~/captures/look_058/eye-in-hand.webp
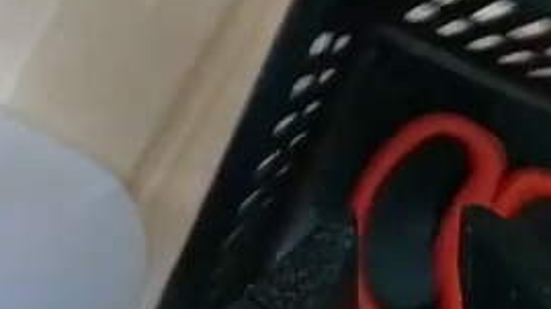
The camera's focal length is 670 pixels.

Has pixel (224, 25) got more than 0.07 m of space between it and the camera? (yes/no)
Yes
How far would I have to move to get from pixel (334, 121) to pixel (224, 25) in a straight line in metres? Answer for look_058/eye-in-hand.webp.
0.031 m
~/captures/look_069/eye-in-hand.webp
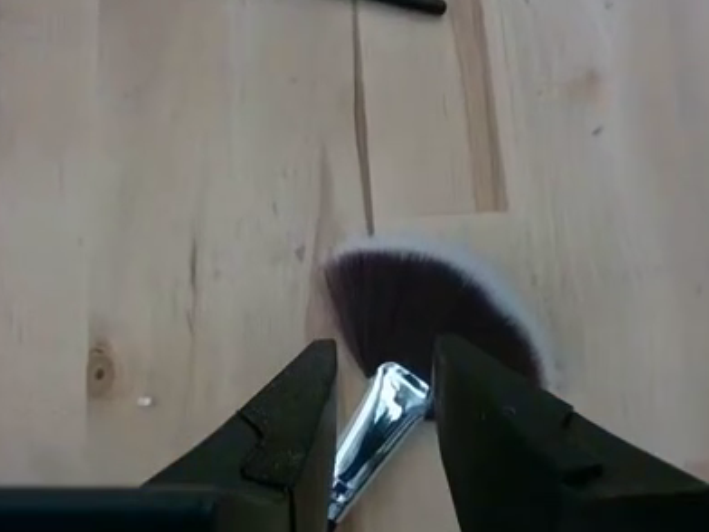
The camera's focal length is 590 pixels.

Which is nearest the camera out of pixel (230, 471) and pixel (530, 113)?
Pixel (230, 471)
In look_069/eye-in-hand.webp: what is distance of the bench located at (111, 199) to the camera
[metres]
0.178 m
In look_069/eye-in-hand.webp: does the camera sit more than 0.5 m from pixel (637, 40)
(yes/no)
No
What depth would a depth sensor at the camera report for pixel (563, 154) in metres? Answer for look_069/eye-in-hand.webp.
0.190 m
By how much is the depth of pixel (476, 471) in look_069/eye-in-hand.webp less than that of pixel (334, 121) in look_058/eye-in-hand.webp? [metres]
0.059 m
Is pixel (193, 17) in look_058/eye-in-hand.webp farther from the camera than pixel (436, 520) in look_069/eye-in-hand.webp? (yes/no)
No
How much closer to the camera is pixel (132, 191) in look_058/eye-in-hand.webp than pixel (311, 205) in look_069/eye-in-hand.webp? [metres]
0.029 m
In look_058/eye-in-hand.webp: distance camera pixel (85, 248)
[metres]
0.154 m
